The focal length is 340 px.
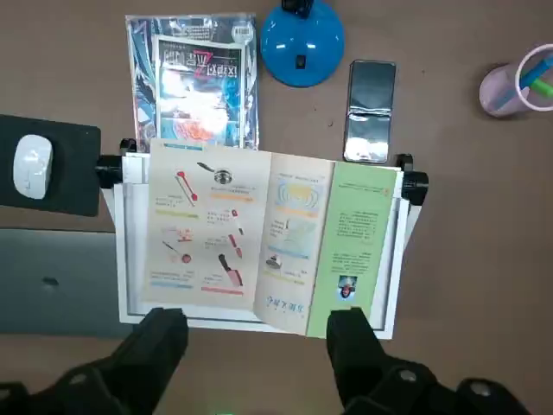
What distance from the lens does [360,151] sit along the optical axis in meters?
0.575

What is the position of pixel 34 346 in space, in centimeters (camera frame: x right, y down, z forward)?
(-48.3, 26.7, 65.3)

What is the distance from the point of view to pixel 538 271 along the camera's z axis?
1.998ft

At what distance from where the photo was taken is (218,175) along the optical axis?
0.463m

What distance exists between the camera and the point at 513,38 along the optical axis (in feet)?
1.782

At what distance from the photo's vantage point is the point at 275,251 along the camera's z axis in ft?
1.508

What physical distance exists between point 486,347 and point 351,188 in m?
0.471

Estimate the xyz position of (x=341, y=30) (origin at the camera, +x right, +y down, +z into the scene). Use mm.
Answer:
(101, -292, 537)

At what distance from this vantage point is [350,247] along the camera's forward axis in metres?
0.445

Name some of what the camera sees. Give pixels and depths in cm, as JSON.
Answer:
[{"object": "white stand", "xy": [398, 258], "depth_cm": 48.3}, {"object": "glossy magazine", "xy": [202, 73], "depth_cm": 54.0}, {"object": "book", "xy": [251, 233], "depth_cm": 47.8}, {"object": "black phone", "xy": [370, 99], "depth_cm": 56.1}]

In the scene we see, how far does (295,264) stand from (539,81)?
0.448m

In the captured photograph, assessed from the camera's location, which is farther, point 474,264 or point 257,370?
point 257,370

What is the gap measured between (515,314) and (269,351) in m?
0.473

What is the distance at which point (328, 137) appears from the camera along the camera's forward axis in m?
0.579

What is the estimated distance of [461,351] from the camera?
0.641 meters

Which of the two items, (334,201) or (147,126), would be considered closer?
(334,201)

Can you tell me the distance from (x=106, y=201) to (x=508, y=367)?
78.2cm

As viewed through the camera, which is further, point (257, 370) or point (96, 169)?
point (257, 370)
